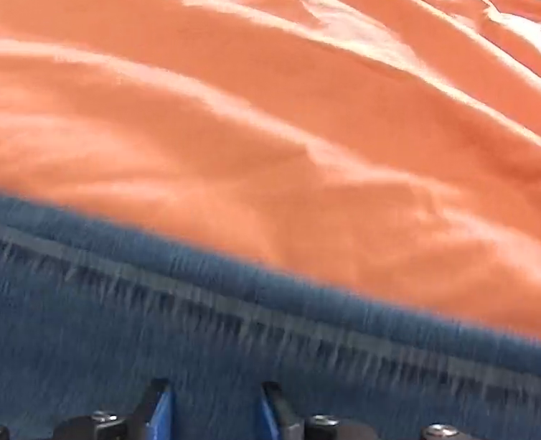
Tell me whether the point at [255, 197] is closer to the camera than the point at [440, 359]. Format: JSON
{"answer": false}
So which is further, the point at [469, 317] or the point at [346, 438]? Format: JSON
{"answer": "point at [469, 317]"}
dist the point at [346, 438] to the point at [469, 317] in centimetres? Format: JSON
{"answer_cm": 8.0}
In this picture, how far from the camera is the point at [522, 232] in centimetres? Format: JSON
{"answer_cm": 17.9}
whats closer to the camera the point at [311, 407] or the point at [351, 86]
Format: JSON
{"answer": "point at [311, 407]"}
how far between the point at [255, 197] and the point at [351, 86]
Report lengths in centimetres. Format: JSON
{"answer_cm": 8.2}
